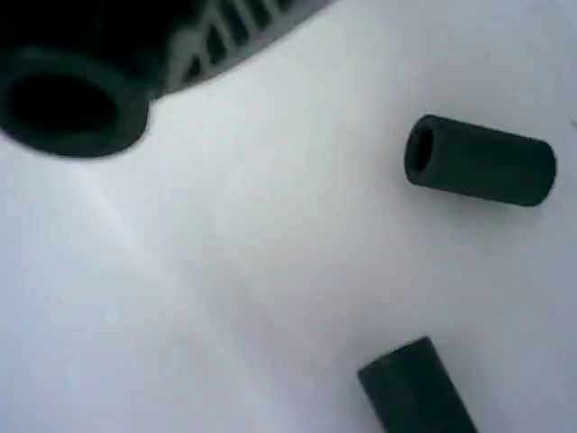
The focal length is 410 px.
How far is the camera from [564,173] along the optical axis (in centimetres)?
14.1

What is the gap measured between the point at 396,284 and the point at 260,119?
0.059 metres

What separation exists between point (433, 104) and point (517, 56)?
44mm

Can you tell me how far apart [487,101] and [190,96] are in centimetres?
9.7

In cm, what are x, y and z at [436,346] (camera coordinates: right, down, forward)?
(4.2, 3.8, 11.3)

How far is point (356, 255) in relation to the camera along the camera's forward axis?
112mm

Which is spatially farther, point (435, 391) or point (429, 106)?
point (429, 106)

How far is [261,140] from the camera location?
110mm

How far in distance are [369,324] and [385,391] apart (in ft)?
0.064

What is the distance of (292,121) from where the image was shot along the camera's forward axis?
0.113 metres

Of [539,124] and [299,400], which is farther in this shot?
[539,124]

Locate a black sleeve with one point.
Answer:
(68,104)

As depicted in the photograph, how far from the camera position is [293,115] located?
11.4 cm

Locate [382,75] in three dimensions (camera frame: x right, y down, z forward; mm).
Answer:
(30, -41, 125)

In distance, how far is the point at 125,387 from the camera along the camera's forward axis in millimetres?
89

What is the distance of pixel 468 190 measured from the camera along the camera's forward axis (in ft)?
0.363

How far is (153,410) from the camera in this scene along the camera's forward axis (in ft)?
0.296
